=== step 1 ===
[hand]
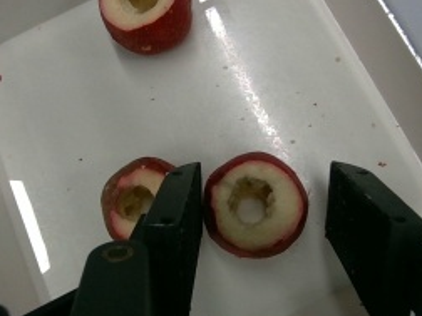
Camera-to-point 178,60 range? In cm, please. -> 13.3cm.
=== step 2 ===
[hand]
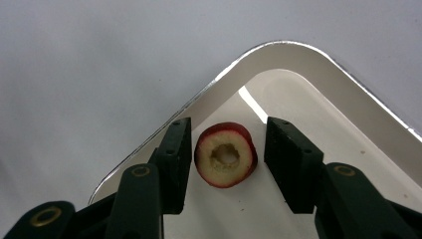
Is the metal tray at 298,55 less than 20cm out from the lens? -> Yes.
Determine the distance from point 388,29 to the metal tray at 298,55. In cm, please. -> 5.4cm.
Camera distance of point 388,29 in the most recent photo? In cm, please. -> 11.4cm.
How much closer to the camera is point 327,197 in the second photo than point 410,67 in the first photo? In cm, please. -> 4.5cm.
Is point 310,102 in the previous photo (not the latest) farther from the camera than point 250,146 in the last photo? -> Yes.
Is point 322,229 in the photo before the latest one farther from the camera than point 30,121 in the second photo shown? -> No.
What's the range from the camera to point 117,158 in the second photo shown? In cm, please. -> 13.1cm.
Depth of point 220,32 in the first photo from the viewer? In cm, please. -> 13.3cm.
